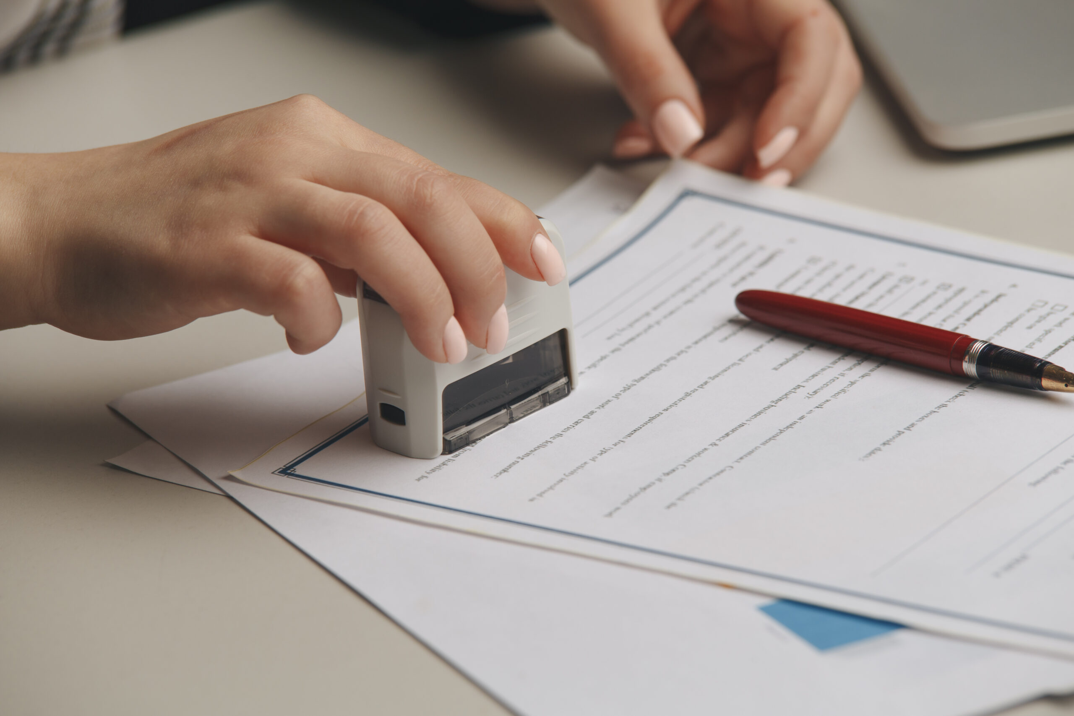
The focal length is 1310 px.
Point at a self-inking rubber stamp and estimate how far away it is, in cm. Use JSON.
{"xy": [472, 382], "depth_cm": 37.5}
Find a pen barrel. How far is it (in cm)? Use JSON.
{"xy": [859, 329], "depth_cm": 40.0}
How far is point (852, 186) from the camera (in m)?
0.51
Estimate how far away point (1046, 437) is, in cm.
35.9
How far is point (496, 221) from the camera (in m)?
0.37
